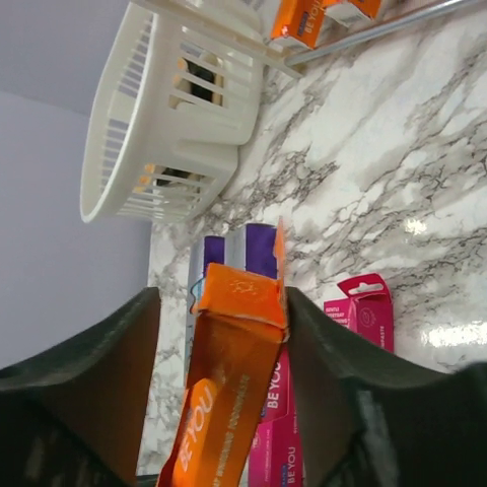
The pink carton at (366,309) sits 170 millimeters from the gripper's fingertips.
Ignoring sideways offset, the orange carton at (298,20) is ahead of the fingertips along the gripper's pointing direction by 321 millimeters.
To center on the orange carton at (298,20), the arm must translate right.
